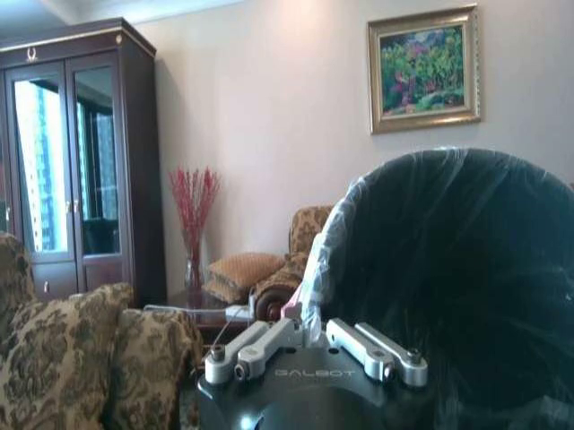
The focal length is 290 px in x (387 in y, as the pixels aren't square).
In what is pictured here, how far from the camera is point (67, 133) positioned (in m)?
2.199

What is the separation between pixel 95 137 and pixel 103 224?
50.3cm

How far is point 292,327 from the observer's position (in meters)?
0.181

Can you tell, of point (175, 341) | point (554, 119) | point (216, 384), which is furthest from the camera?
point (554, 119)

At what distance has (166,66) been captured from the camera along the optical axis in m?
2.550

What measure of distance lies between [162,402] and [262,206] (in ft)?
5.200

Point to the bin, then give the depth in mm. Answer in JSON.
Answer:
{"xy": [448, 270], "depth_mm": 229}

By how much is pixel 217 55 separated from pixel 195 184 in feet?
2.793

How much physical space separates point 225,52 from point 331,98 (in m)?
0.949

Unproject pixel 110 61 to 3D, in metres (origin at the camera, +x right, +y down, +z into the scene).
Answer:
(-1.330, -0.867, 2.138)

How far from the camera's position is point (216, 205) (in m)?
2.481

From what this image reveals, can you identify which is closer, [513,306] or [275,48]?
[513,306]

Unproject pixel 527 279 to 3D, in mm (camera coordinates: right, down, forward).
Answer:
(172, 34, 211)

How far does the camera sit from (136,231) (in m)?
2.190

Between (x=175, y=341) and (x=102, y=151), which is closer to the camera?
(x=175, y=341)

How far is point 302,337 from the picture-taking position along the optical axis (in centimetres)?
17.8

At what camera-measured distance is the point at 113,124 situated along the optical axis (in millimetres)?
2160

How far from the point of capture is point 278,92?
2.411 m

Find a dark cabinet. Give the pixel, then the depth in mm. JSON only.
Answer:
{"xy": [80, 161], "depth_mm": 2214}
